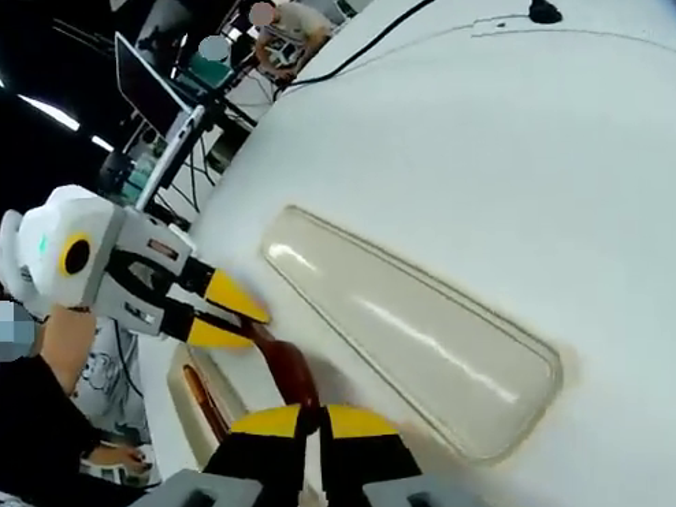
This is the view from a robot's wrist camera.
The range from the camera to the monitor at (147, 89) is 41.7 cm.
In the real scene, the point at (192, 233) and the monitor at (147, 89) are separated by 32.7 cm, point to point.
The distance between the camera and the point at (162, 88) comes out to 37.9 cm.
